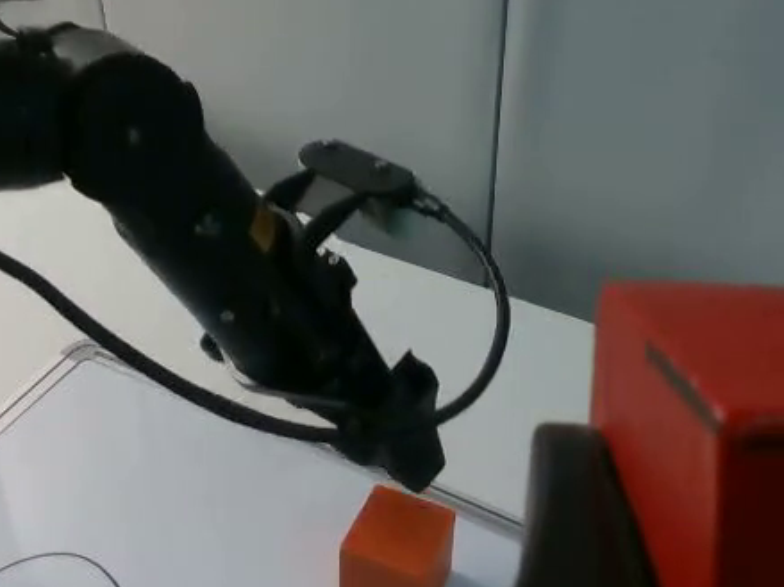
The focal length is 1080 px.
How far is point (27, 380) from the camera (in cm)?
75.6
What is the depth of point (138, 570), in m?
0.63
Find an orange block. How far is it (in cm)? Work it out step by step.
Location: (399, 541)
Edges: (342, 545), (451, 553)
Size in pixels = √((451 - 342)² + (553 - 545)²) = 109 px
Actual size ≈ 6.2 cm
Depth = focal length × actual size / size in pixels = 1080 × 6.2 / 109 = 61.4 cm
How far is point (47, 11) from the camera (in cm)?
103.9
